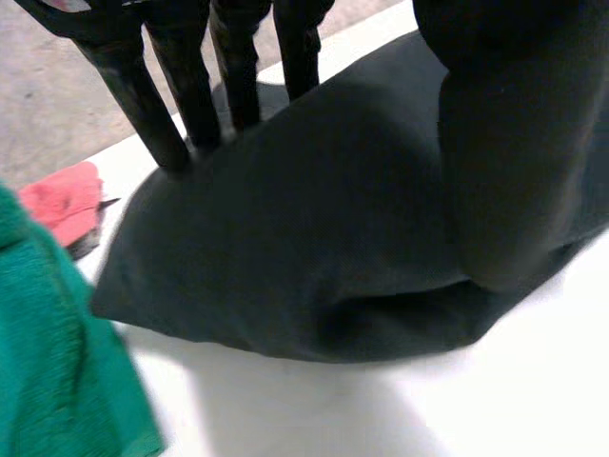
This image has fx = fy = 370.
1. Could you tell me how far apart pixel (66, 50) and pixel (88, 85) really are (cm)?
4.6
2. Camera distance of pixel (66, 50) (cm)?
48.5
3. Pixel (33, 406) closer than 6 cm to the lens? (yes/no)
no
